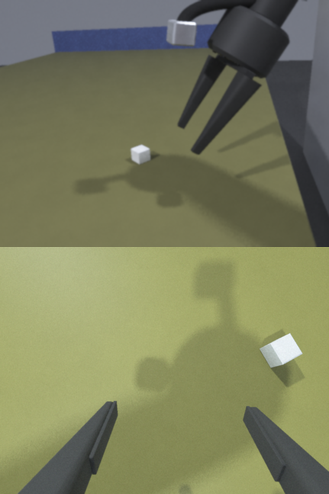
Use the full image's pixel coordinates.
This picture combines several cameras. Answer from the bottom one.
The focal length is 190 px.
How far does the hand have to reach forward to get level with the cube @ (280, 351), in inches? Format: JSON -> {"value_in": 3}
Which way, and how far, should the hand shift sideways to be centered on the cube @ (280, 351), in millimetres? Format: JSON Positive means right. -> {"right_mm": 90}
